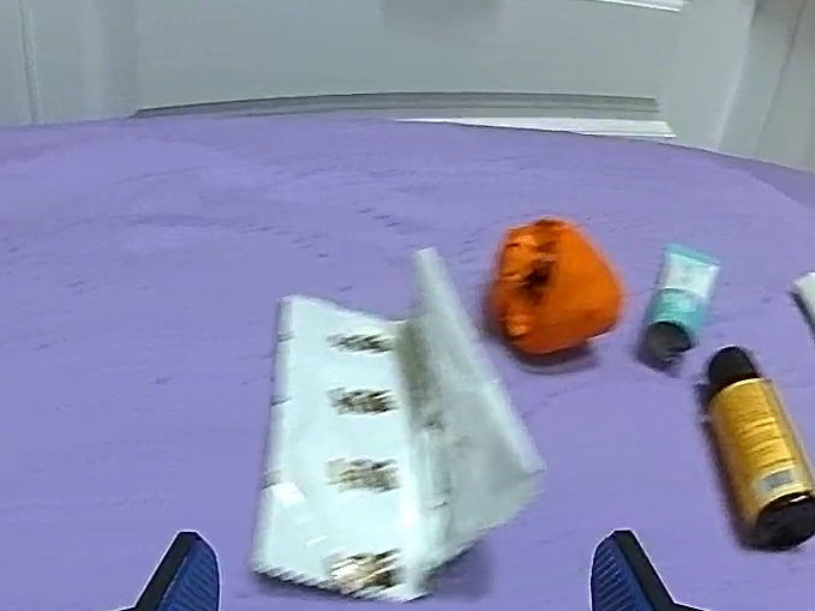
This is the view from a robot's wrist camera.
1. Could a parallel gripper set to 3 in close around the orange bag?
yes
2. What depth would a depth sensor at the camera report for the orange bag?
9.1 in
